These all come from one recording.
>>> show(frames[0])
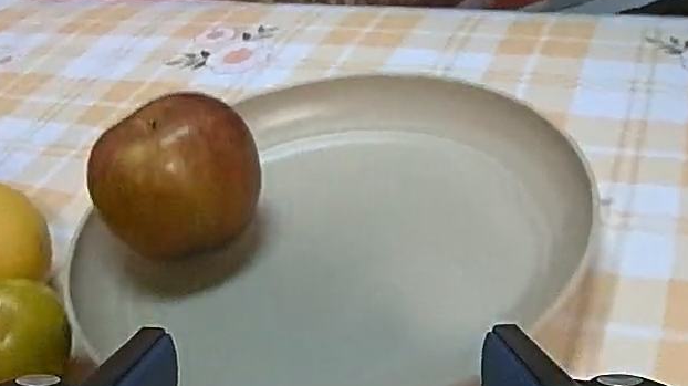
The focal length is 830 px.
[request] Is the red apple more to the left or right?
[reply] left
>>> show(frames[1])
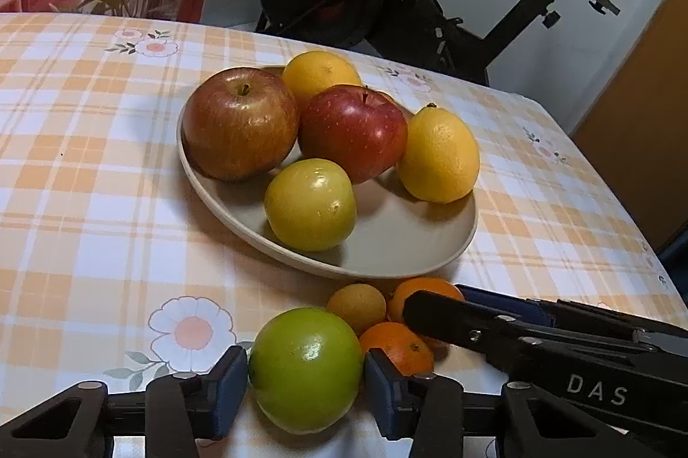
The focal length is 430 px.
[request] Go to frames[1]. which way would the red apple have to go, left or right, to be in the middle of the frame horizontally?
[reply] right
